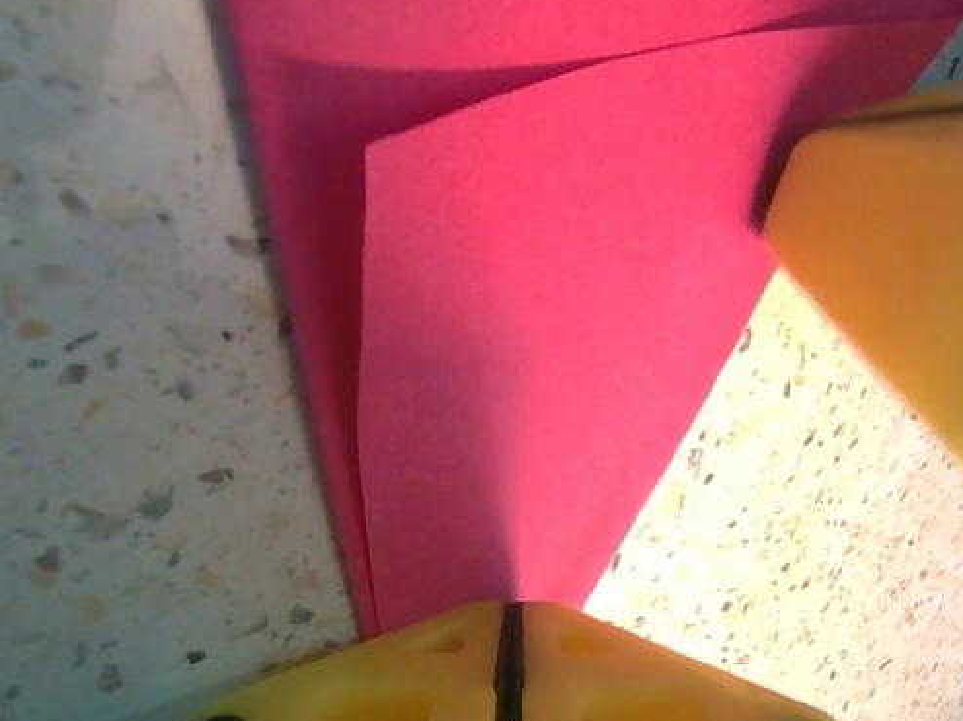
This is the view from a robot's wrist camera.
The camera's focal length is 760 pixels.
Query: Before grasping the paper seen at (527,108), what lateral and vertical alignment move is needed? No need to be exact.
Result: Right: 0 centimetres, then up: 6 centimetres
